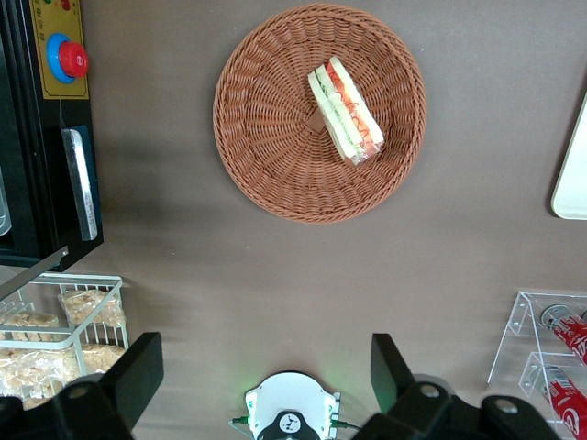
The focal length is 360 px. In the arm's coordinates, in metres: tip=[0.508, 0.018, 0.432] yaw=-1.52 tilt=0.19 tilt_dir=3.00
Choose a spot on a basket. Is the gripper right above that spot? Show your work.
Basket: pixel (280, 156)
Where the gripper would land: (295, 166)
Error right in the picture ≈ -0.024 m
Error up in the picture ≈ 0.016 m
Picture right, in the arm's axes = (cos(yaw), sin(yaw)) = (cos(-1.52), sin(-1.52)) = (0.051, -0.999)
Picture up, in the arm's axes = (-sin(yaw), cos(yaw)) = (0.999, 0.051)
Move = error right × picture right + error up × picture up = -0.024 × (0.051, -0.999) + 0.016 × (0.999, 0.051) = (0.015, 0.025) m
Goal = tip + move = (0.508, 0.018) + (0.015, 0.025) = (0.523, 0.043) m
Length of the move = √(0.015² + 0.025²) = 0.029 m
Lined up (within 0.02 m)? 0.029 ≥ 0.02, so no
